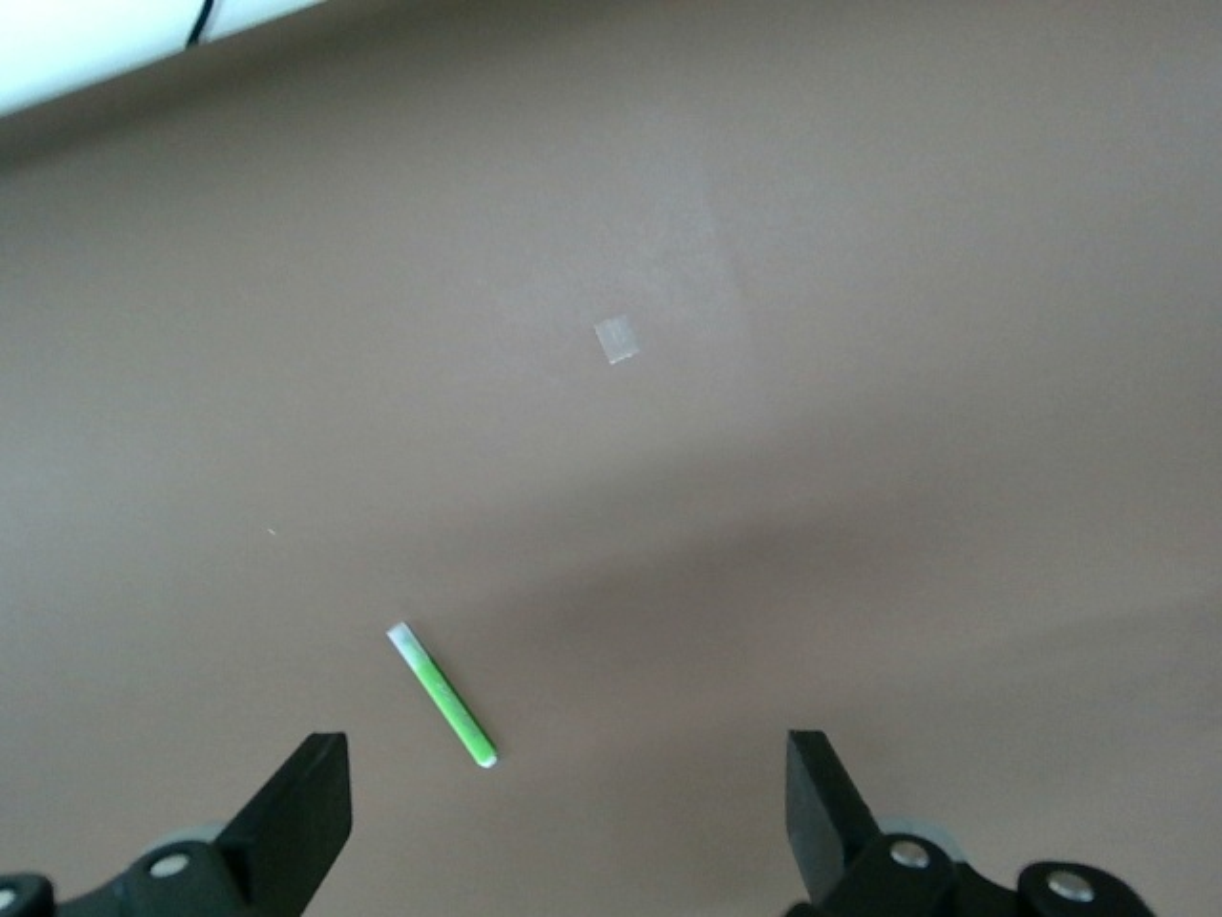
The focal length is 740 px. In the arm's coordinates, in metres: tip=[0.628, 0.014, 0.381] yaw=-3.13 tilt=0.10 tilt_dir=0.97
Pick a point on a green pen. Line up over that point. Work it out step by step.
Green pen: at (442, 692)
Where the gripper would land: (634, 461)
Error right in the picture ~ -0.150 m
Error up in the picture ~ -0.177 m
Picture right, in the arm's axes = (cos(yaw), sin(yaw)) = (cos(-3.13), sin(-3.13)) = (-1.000, -0.012)
Picture up, in the arm's axes = (-sin(yaw), cos(yaw)) = (0.012, -1.000)
Move = error right * picture right + error up * picture up = -0.150 * (-1.000, -0.012) + (-0.177) * (0.012, -1.000) = (0.148, 0.179) m
New position = tip + move = (0.628, 0.014) + (0.148, 0.179) = (0.776, 0.193) m
Length of the move = sqrt(0.148**2 + 0.179**2) = 0.232 m
Lined up already (within 0.02 m)? 0.232 >= 0.02, so no
